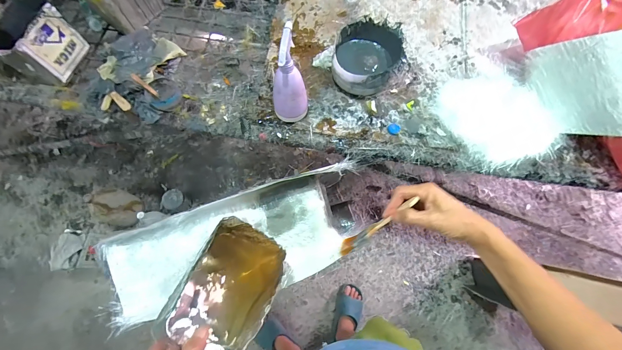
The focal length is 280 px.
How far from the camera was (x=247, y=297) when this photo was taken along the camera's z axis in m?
0.43

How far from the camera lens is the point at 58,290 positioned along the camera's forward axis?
1230mm

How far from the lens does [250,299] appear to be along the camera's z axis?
428 mm

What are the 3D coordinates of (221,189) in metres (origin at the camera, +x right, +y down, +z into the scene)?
(-0.455, 0.072, 1.409)

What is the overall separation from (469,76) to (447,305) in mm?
1018

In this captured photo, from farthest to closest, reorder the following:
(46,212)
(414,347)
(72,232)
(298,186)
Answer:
(46,212) → (72,232) → (414,347) → (298,186)

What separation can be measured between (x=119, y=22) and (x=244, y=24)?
33.7cm

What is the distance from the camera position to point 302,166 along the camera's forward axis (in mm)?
1429

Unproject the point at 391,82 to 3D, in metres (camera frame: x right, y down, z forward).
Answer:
(0.213, -0.245, 0.734)

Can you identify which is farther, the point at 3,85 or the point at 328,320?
the point at 328,320

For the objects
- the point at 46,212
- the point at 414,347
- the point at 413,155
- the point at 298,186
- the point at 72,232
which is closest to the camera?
the point at 298,186

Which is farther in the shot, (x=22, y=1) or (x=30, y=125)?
(x=30, y=125)

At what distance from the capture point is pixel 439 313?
4.084 feet

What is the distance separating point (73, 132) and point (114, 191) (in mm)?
594

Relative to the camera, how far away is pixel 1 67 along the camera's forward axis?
698 mm

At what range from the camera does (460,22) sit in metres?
0.81

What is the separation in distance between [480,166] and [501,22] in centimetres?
46.3

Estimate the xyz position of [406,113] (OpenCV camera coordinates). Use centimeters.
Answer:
(25.2, -16.3, 72.8)

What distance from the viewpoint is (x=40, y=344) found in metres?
1.17

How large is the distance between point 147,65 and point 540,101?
1.04 metres

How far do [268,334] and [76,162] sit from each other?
4.320ft

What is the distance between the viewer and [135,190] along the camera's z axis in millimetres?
1416

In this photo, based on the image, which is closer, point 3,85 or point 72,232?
point 3,85
